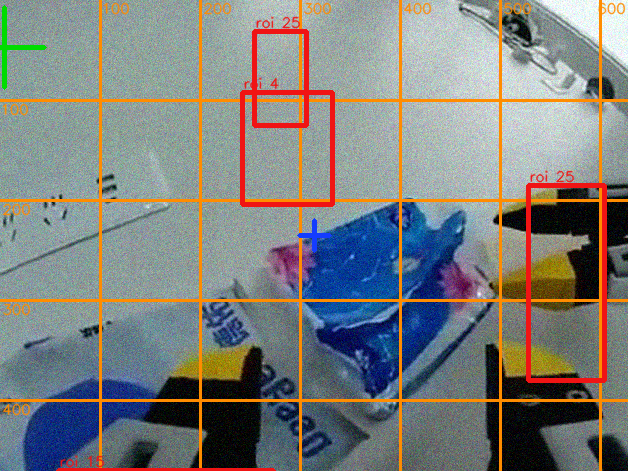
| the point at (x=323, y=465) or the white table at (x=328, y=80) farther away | The white table at (x=328, y=80) |
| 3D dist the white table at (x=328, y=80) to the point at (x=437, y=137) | 13.6 cm |
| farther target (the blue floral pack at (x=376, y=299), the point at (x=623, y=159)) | The point at (x=623, y=159) |
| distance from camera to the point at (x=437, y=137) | 34.7 cm |
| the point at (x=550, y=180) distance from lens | 37.0 cm |
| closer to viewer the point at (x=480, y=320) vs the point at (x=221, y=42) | The point at (x=480, y=320) |
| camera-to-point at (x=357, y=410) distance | 16.9 cm |
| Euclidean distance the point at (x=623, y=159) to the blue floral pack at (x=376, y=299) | 80.9 cm |
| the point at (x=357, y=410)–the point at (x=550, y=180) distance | 38.0 cm |
